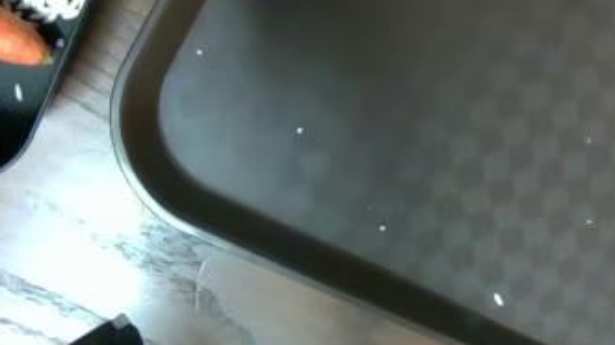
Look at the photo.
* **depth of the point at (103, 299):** 261 mm.
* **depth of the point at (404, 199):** 260 mm.
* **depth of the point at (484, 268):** 273 mm.
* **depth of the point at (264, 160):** 250 mm.
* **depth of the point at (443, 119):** 252 mm.
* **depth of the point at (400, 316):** 268 mm.
